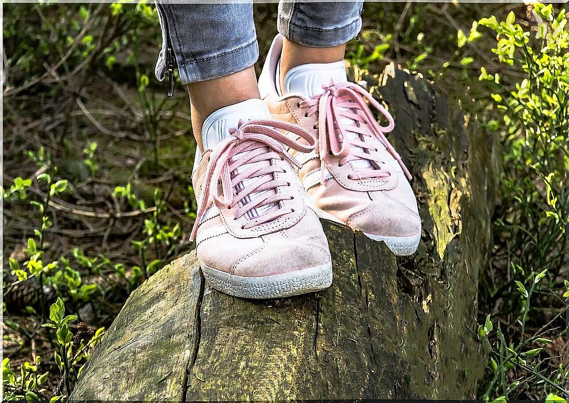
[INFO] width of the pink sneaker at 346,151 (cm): 9
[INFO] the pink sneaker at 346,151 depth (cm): 73
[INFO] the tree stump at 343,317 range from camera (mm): 623
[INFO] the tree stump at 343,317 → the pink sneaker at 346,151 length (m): 0.17
